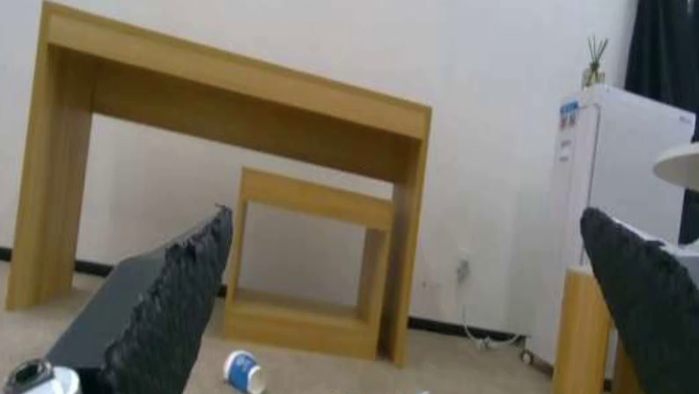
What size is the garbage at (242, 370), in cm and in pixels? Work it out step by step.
True span: about 13.3 cm
Opposite edges: (227, 359), (265, 387)
Apparent span = sqrt((265 - 227)^2 + (387 - 359)^2) = 47 px
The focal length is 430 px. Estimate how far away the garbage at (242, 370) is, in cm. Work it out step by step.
Depth = focal length * true span / apparent span = 430 * 13.3 / 47 = 121.7 cm
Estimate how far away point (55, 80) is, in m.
1.485
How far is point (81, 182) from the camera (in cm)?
178.4
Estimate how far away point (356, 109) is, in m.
1.662
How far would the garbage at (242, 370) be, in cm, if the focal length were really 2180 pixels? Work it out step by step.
Depth = focal length * true span / apparent span = 2180 * 13.3 / 47 = 616.9 cm
